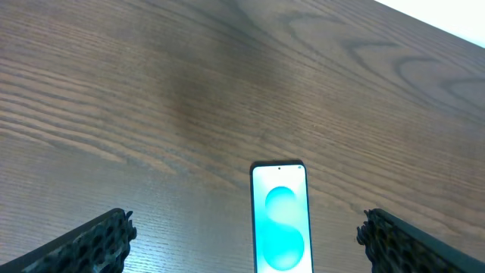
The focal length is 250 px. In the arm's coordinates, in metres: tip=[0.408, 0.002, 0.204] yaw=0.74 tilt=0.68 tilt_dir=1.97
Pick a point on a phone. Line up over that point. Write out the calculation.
Phone: at (282, 237)
Where the gripper would land: (196, 194)
Offset right in the picture ≈ 0.106 m
Offset up in the picture ≈ -0.051 m
Picture right, in the arm's axes = (cos(yaw), sin(yaw)) = (cos(0.74), sin(0.74)) = (0.738, 0.674)
Picture up, in the arm's axes = (-sin(yaw), cos(yaw)) = (-0.674, 0.738)
Move = offset right × picture right + offset up × picture up = 0.106 × (0.738, 0.674) + (-0.051) × (-0.674, 0.738) = (0.113, 0.034) m
New position = tip + move = (0.408, 0.002) + (0.113, 0.034) = (0.521, 0.036) m
Length of the move = √(0.113² + 0.034²) = 0.118 m
Lined up to begin with (within 0.02 m)? 0.118 ≥ 0.02, so no
